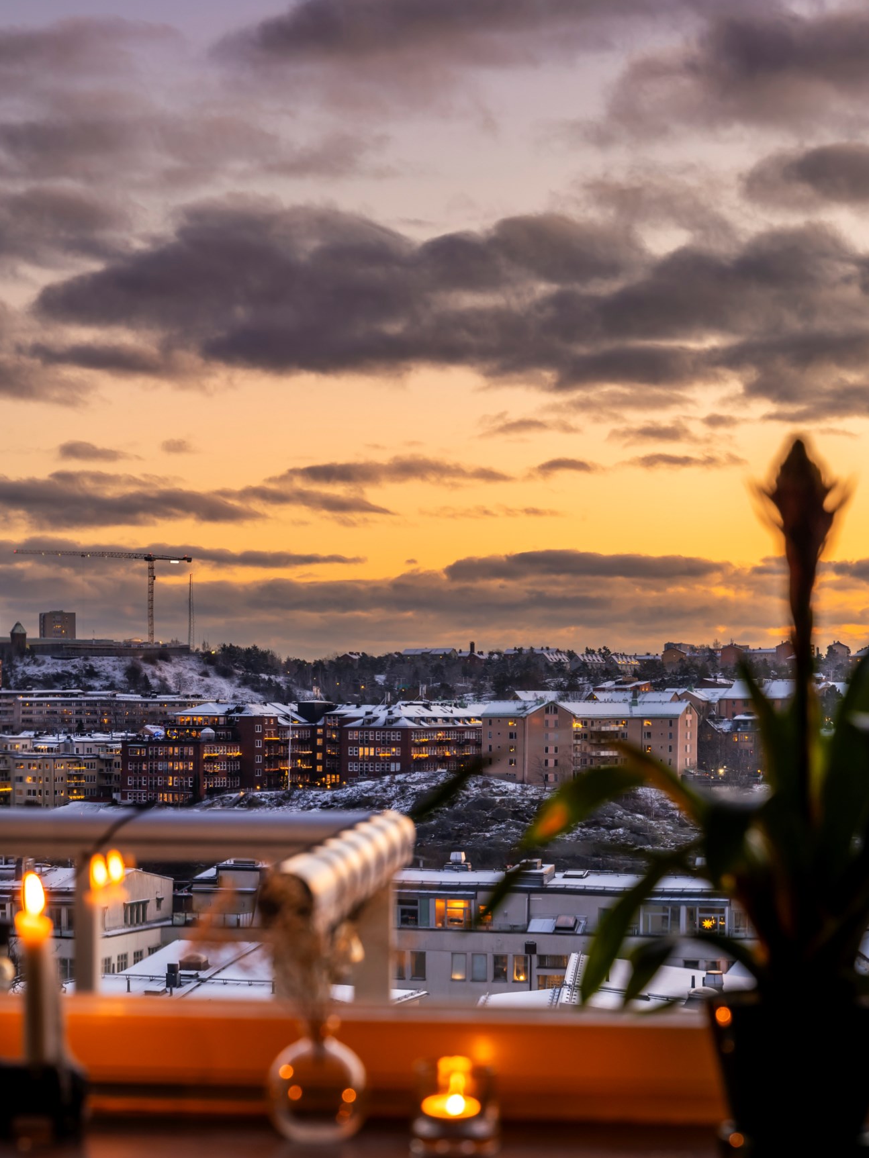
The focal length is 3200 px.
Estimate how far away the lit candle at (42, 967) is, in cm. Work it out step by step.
Endpoints: (32, 870), (44, 1064)
Real size ≈ 14.5 cm
Size in pixels = √((44 − 32)² + (1064 − 870)²) = 194 px
Depth = focal length × real size / size in pixels = 3200 × 14.5 / 194 = 239.2 cm
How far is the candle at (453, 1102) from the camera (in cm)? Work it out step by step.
Endpoints: (455, 1055), (455, 1157)
Real size ≈ 7.4 cm
Size in pixels = 1157 − 1055 = 102 px
Depth = focal length × real size / size in pixels = 3200 × 7.4 / 102 = 232.2 cm
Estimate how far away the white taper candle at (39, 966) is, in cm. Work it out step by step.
Endpoints: (31, 870), (45, 1064)
Real size ≈ 14.5 cm
Size in pixels = √((45 − 31)² + (1064 − 870)²) = 195 px
Depth = focal length × real size / size in pixels = 3200 × 14.5 / 195 = 237.9 cm
